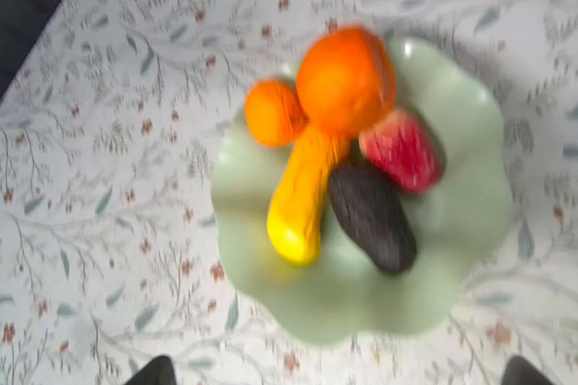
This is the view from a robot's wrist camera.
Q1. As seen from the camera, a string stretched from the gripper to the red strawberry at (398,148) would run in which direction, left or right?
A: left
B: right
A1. B: right

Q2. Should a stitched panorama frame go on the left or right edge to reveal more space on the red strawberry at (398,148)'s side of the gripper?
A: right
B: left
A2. A: right

